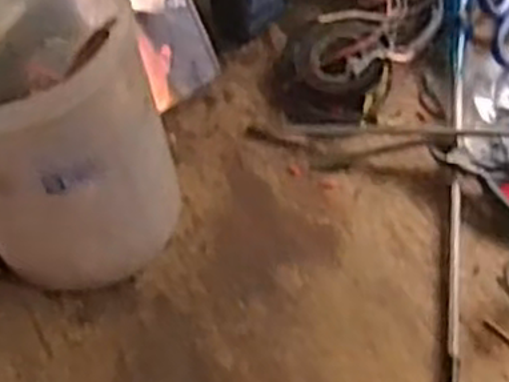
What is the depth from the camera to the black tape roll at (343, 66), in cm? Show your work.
Edge pixels: (280, 66), (392, 66)
Real size across the view ≈ 8.1 cm
Size in the image = 392 - 280 = 112 px
Focal length ≈ 960 px
Distance from the camera = focal length * real size / size in the image = 960 * 8.1 / 112 = 69.4 cm
